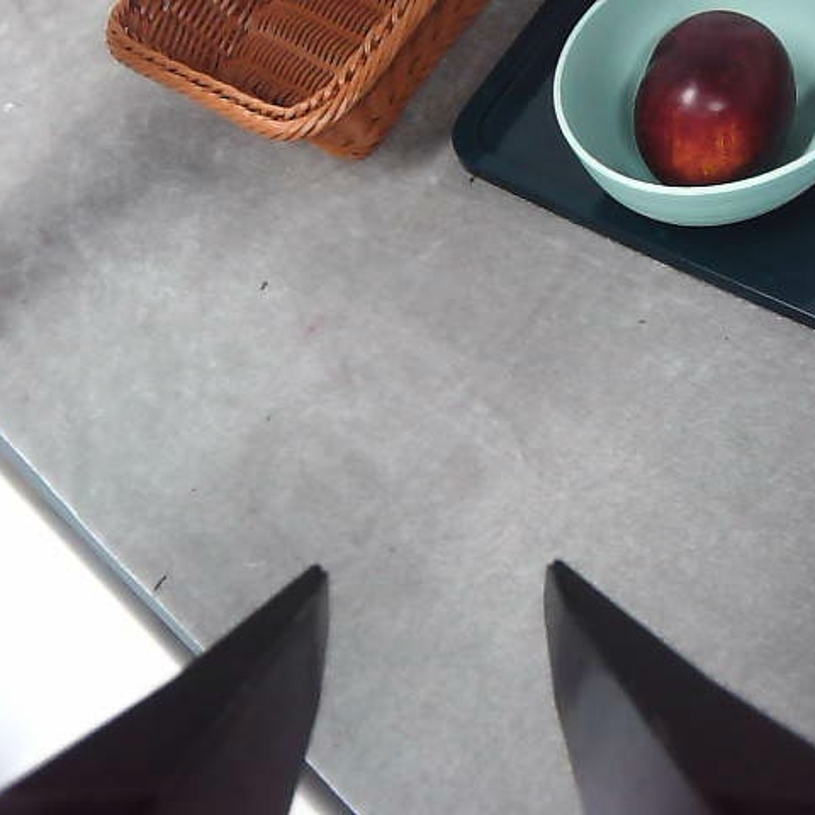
Should you shift left or right to be lined up with the plum located at x=712, y=95?
1. right
2. left
=> 1.
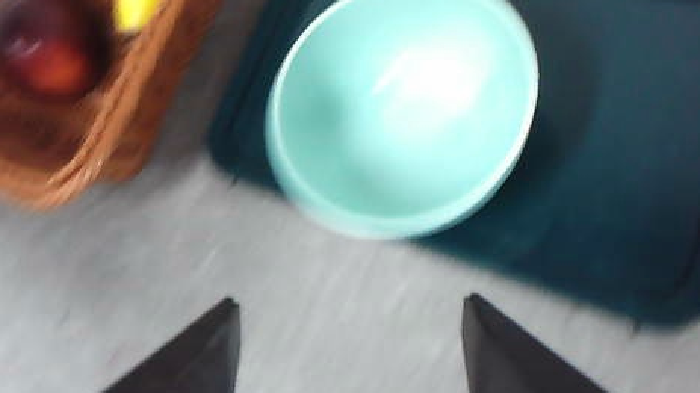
Should you shift left or right to be lined up with the dark rectangular tray located at x=669, y=97?
1. right
2. left
=> 1.
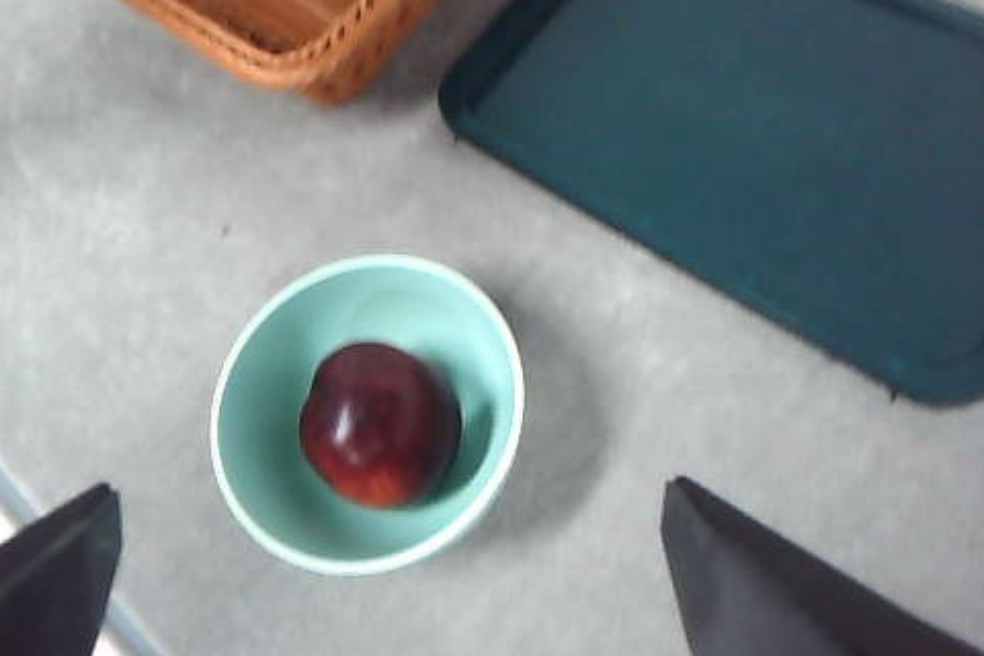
Should you shift left or right to be lined up with the bowl located at x=257, y=363?
1. left
2. right
=> 1.
